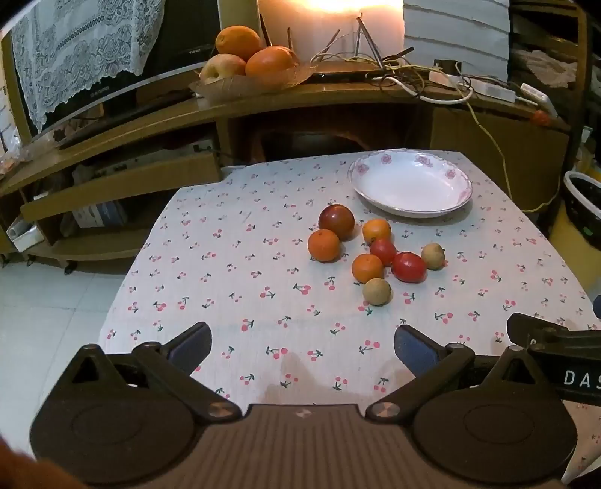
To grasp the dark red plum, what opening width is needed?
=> 4.1 cm, roughly.
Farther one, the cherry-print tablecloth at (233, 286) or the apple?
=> The apple sits farther back.
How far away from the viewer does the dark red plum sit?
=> The depth is 31.2 cm.
